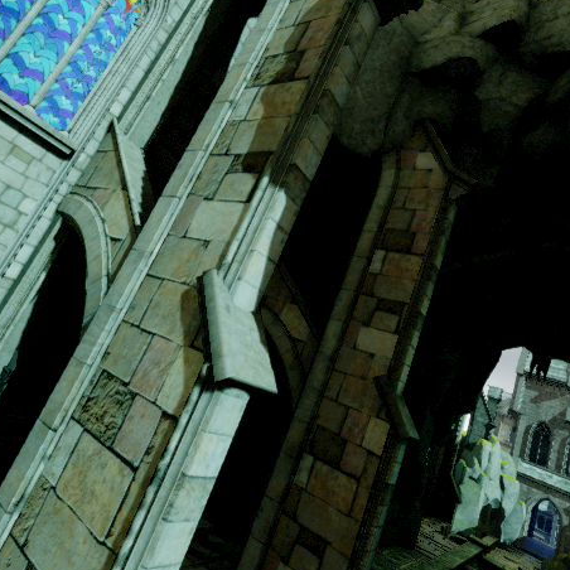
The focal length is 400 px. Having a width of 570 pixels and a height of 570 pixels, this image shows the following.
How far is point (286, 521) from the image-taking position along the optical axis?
9.37 m

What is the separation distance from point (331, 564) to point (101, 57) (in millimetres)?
14087

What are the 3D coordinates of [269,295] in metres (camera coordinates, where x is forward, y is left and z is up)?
(12.28, 0.44, -0.27)

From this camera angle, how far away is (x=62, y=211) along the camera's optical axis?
820cm

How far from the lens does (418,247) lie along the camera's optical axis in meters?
10.1

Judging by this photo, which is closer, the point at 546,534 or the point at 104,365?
the point at 104,365

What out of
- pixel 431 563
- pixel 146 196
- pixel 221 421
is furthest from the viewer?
pixel 431 563

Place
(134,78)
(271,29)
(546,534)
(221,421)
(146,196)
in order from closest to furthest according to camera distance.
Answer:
1. (221,421)
2. (271,29)
3. (146,196)
4. (134,78)
5. (546,534)

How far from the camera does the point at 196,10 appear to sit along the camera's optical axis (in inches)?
370

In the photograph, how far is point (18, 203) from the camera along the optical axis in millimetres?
8023

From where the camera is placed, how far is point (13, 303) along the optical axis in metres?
7.92

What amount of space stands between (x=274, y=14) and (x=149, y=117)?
3720 mm

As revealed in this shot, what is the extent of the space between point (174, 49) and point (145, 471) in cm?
888

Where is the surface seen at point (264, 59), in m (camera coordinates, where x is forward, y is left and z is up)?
(6.46, 0.34, 3.75)

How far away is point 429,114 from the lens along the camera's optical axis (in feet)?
37.3

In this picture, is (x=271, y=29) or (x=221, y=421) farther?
(x=271, y=29)

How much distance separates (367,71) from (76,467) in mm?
12126

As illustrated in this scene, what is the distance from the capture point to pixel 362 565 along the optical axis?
8.32 metres

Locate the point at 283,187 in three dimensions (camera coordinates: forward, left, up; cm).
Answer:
(514, 2, 128)

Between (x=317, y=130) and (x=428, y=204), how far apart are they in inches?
237

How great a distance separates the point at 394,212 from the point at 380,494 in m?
6.83

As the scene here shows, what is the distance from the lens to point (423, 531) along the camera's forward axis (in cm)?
2293

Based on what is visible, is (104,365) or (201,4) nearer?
(104,365)
